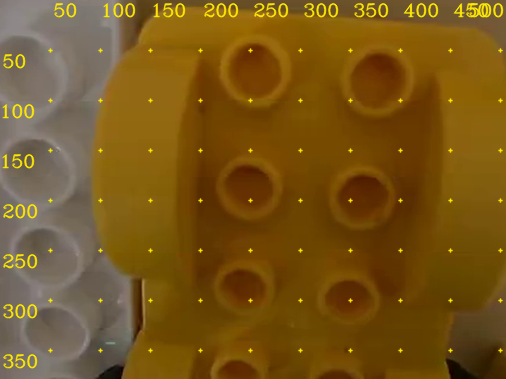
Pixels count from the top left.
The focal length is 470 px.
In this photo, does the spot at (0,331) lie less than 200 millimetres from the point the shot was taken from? yes
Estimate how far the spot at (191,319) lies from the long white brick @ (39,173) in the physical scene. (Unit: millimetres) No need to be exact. 38
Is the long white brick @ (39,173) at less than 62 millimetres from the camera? no
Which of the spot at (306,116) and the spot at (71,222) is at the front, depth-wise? spot at (306,116)
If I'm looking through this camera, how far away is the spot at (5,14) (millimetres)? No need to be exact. 78
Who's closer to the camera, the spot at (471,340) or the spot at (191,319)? spot at (191,319)
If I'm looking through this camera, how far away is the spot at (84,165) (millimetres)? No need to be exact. 83
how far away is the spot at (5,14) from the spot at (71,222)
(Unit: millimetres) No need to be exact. 36
